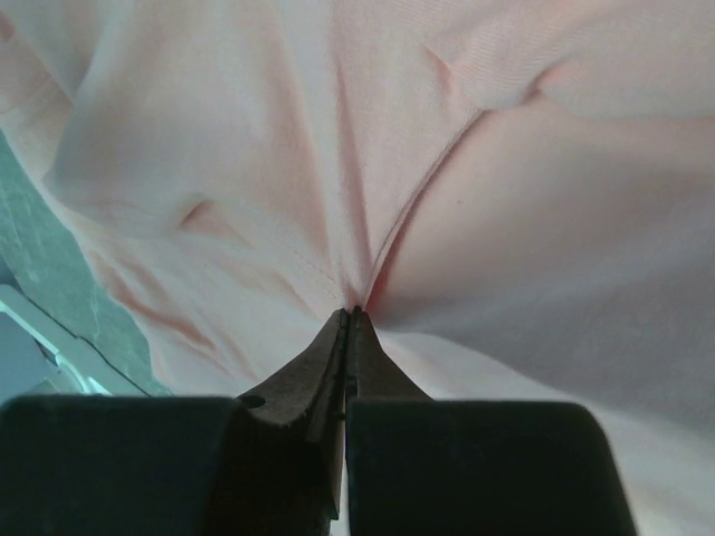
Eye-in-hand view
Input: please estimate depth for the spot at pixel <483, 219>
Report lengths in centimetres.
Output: 11.4
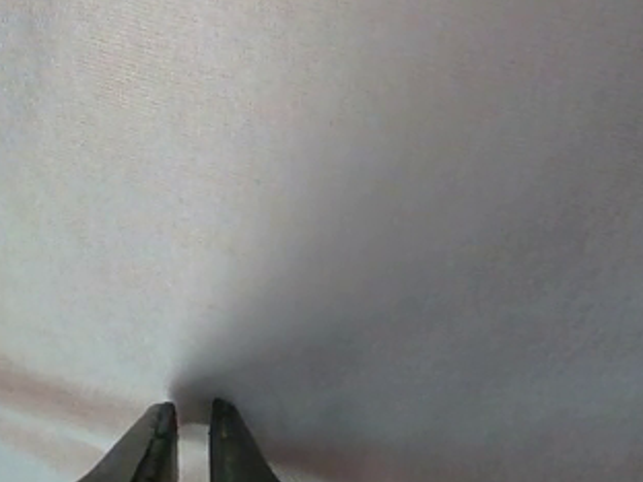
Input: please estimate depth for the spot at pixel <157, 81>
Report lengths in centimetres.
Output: 10.2
